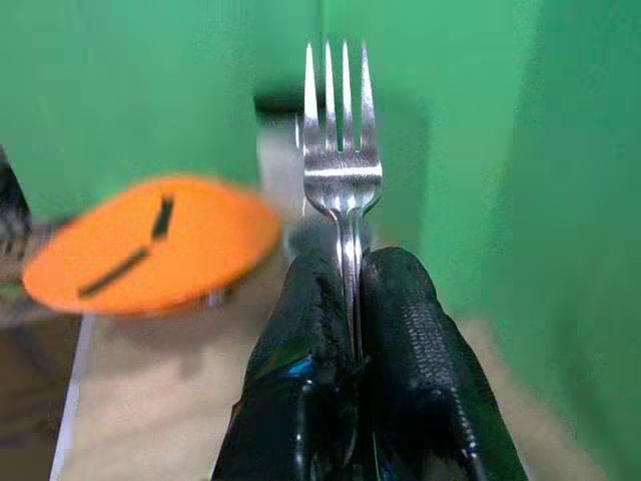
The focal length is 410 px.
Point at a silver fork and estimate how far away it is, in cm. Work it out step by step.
Location: (344, 179)
Opposite edges: (310, 202), (376, 200)
Span in pixels = √((376 − 310)² + (202 − 200)²) = 66 px
Actual span ≈ 1.8 cm
Depth = focal length × actual span / span in pixels = 410 × 1.8 / 66 = 11.2 cm
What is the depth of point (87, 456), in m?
0.284
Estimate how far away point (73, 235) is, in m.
0.415
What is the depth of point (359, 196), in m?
0.113
